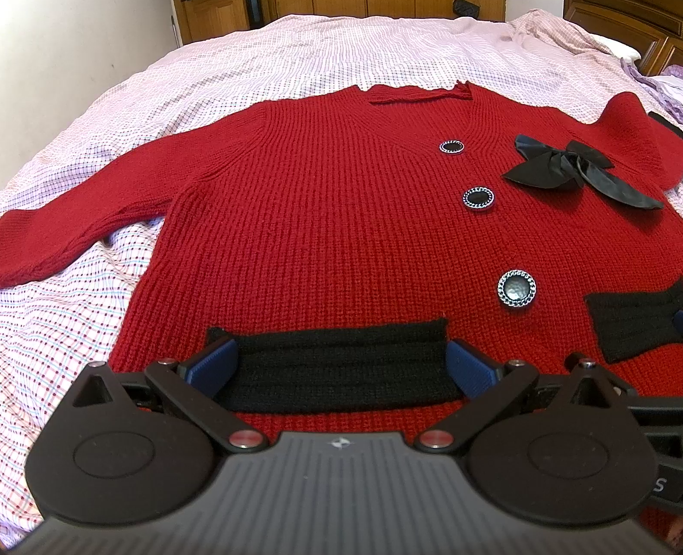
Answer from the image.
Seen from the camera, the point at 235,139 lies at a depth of 27.4 cm.
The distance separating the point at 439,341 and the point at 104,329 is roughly 18.1 cm.
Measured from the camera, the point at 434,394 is 12.1 cm away.
